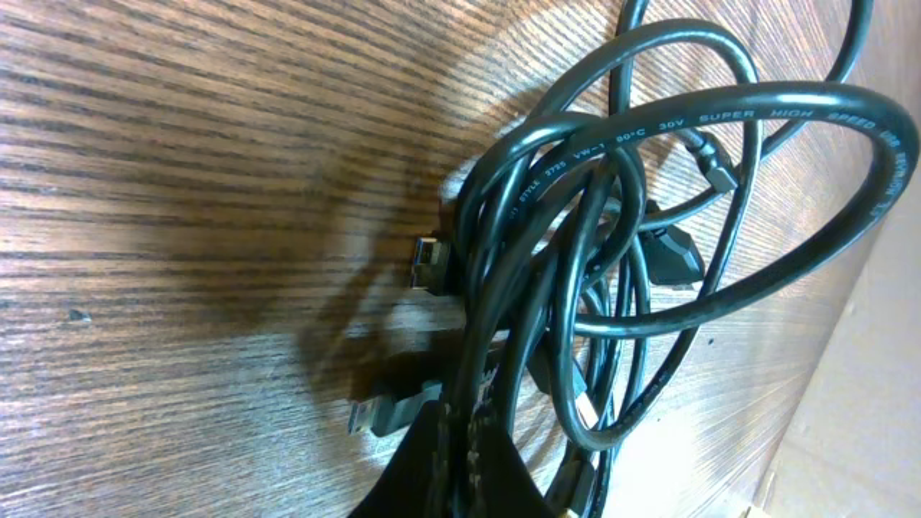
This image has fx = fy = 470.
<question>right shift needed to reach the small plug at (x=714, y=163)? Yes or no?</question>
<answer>yes</answer>
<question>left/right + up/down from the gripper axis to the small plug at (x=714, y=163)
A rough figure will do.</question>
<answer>right: 9 centimeters, up: 3 centimeters</answer>
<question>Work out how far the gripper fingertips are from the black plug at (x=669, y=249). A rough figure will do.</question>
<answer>roughly 11 centimeters</answer>
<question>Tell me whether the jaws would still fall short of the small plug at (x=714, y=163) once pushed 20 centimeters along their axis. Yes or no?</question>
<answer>no</answer>
